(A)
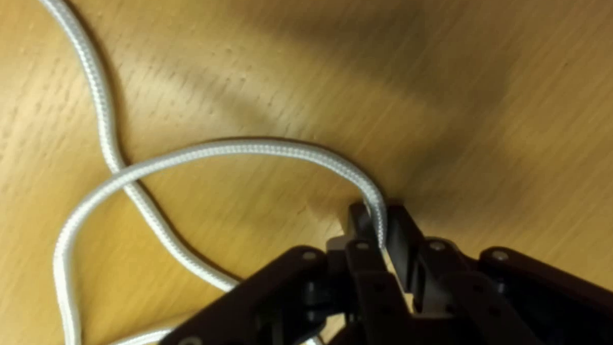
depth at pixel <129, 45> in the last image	152 millimetres.
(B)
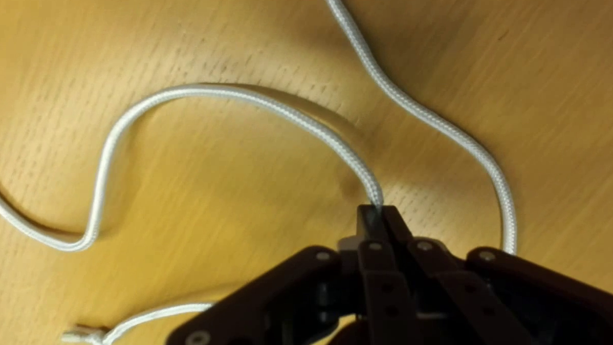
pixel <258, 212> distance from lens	212 millimetres.
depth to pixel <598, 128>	179 millimetres.
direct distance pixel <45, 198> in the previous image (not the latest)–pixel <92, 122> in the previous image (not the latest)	45 millimetres.
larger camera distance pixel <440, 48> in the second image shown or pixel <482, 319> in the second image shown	Pixel <440, 48> in the second image shown.
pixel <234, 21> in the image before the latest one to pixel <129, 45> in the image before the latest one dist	44 millimetres.
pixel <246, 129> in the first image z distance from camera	161 millimetres.
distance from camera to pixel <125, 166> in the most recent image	213 millimetres.
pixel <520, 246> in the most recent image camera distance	199 millimetres.
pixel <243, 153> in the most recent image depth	204 millimetres.
